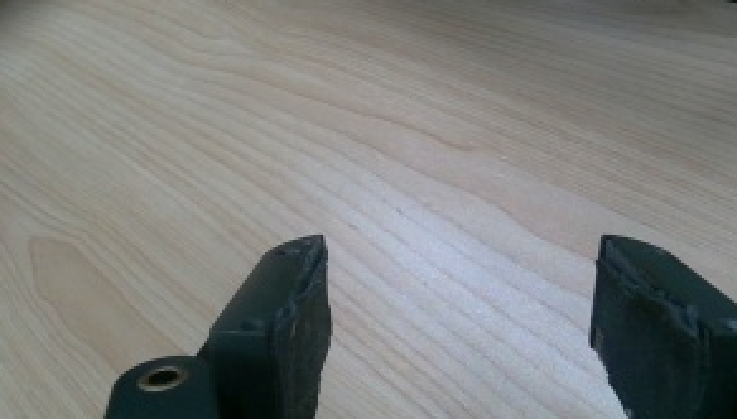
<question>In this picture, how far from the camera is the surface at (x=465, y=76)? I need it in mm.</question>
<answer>approximately 221mm</answer>
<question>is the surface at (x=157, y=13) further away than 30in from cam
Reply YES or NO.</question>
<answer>NO</answer>
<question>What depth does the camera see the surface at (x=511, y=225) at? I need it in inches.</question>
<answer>approximately 7.0in</answer>
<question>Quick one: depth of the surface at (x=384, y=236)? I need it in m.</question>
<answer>approximately 0.193m</answer>
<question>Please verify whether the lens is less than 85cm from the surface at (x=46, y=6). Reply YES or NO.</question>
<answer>YES</answer>
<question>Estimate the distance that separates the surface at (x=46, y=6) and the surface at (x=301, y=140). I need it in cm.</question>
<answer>approximately 24.5cm</answer>
